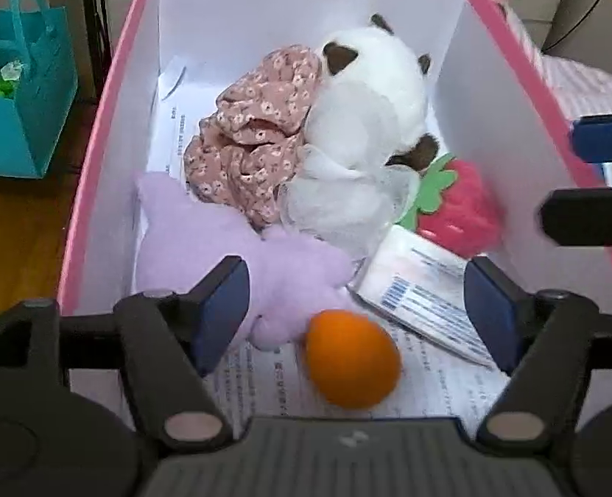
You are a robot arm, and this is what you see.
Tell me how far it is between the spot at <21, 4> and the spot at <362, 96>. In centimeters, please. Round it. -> 95 centimetres
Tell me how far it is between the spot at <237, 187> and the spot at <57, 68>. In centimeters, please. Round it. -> 84 centimetres
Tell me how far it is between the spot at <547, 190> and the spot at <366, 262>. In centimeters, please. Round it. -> 10 centimetres
